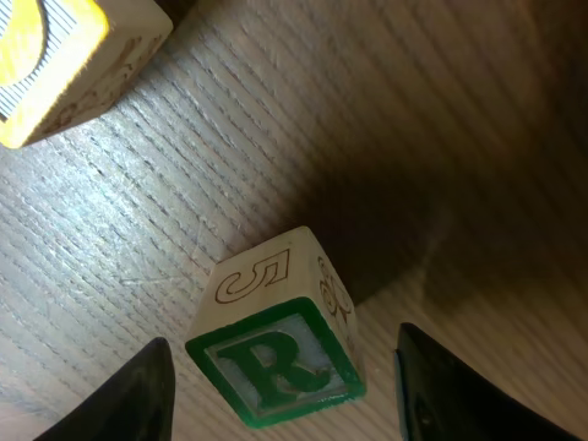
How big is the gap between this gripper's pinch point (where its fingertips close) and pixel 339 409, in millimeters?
50

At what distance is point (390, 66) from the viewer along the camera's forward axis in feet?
0.282

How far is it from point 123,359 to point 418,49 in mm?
122

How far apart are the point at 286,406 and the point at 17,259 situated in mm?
86

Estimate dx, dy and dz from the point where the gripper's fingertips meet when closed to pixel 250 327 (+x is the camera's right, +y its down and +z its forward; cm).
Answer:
(-0.4, -1.3, -1.5)

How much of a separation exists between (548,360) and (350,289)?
63 mm

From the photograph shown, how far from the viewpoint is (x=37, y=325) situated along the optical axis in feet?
0.395

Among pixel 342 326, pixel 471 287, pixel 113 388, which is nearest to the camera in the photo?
pixel 113 388

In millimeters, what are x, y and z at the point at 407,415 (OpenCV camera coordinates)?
(25, 43, 89)

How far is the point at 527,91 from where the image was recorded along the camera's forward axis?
3.44 inches

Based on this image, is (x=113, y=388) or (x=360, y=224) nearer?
(x=113, y=388)

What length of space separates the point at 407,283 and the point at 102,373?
10.2 cm

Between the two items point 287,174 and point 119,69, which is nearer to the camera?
point 119,69

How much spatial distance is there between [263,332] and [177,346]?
0.179 ft

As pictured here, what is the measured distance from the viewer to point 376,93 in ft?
0.290

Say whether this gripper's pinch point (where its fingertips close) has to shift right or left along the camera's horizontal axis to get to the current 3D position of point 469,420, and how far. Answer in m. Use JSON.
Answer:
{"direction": "right", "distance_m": 0.032}

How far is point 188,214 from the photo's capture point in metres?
0.102

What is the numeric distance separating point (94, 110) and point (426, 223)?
3.22 inches

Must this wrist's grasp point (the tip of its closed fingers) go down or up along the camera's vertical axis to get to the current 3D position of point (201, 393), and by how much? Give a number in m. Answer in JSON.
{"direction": "down", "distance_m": 0.023}

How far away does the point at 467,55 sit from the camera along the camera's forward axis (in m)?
0.085

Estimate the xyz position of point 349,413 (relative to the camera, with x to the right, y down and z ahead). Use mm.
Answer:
(18, 63, 132)

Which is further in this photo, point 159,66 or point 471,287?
point 471,287

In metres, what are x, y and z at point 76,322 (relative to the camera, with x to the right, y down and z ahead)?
(-0.068, 0.032, 0.119)

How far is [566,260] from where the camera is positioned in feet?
0.344

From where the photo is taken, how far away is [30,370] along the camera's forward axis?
0.424 feet

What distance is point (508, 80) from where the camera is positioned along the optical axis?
8.7 centimetres

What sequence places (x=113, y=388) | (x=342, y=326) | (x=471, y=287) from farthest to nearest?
(x=471, y=287) → (x=342, y=326) → (x=113, y=388)
